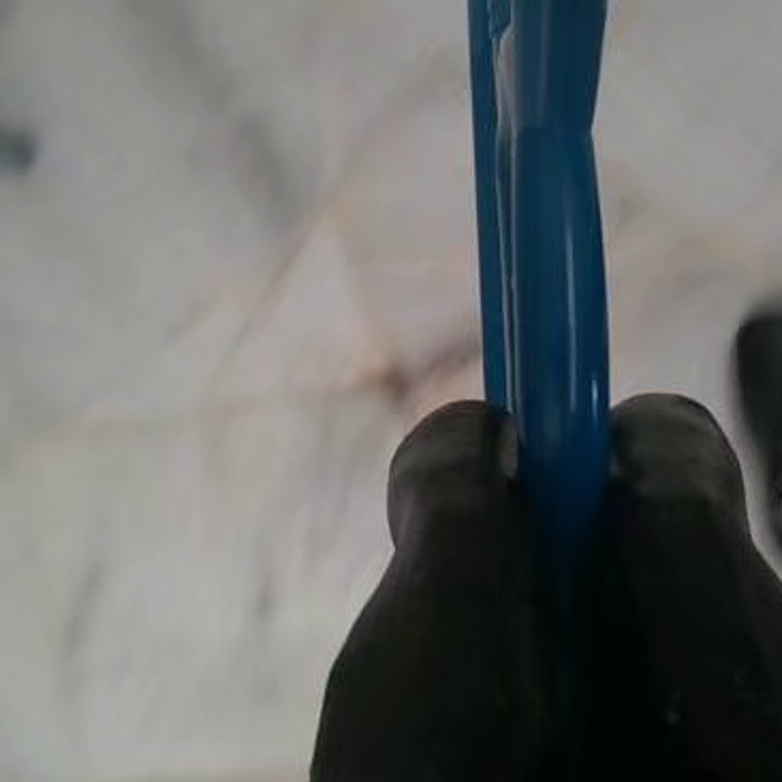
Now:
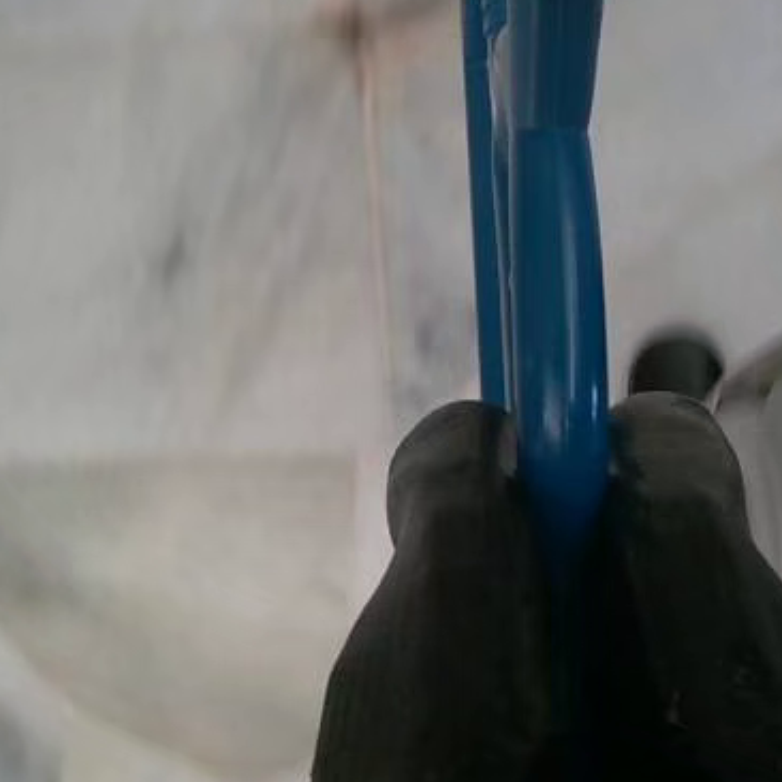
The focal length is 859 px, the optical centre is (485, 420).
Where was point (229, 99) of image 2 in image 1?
[292, 447]
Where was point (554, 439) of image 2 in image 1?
moved
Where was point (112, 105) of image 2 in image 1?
[189, 458]
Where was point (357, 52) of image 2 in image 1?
[403, 398]
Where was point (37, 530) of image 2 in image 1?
out of view
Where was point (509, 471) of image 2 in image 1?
on the gripper
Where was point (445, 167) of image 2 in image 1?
hidden
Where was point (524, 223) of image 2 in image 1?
on the gripper
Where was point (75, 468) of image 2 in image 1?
out of view
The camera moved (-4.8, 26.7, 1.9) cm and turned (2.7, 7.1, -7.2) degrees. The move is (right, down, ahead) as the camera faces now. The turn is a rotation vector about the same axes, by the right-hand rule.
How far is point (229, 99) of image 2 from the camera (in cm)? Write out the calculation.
Match in image 1: (292, 447)
Lens distortion: small
Corrected for the turn = (292, 447) rotated by (-2.7, -7.1, 7.2) degrees = (172, 457)
Disparity in y = 457 - 99 = 358 px
Pixels from centre = 457 - 420 = 37 px
Depth = (focal length × move down - pixels from centre × move ahead) / disparity = (859 × 26.7 - 37 × 1.9) / 358 = (22935.3 - 70.3) / 358 = 22865 / 358 = 63.9 cm
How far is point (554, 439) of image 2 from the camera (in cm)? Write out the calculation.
Match in image 1: it moved, so can't triangulate
Depth ≈ 7.9 cm
